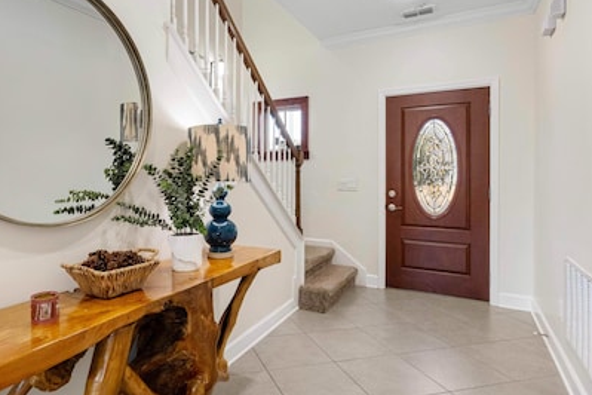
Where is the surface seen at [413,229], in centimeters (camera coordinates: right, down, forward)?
(113, 31, 430)

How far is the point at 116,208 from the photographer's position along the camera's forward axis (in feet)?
5.32

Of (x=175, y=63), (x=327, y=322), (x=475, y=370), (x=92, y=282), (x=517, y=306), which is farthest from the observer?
(x=517, y=306)

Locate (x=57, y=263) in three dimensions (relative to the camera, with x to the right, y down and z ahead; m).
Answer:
(-0.88, 0.24, 1.38)

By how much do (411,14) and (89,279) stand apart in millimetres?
3652

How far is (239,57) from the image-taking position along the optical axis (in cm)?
286

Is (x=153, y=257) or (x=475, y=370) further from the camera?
(x=475, y=370)

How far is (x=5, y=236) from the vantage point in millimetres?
1198

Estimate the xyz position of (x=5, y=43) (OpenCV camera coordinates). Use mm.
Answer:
(-957, -506, 1169)

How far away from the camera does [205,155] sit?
6.28 feet

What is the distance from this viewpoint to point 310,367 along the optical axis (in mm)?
2595

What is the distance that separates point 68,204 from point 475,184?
144 inches

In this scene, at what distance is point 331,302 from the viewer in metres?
3.69

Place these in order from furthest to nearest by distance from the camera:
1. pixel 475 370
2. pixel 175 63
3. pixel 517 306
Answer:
1. pixel 517 306
2. pixel 475 370
3. pixel 175 63

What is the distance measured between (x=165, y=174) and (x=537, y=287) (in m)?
3.30

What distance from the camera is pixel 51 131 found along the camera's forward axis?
1318mm

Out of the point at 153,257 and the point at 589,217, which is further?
the point at 589,217

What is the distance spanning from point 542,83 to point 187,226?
3051 millimetres

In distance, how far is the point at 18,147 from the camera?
1.22m

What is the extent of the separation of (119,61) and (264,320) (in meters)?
2.15

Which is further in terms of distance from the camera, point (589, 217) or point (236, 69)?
point (236, 69)

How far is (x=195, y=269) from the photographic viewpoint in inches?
66.2

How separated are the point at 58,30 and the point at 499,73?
3742 millimetres
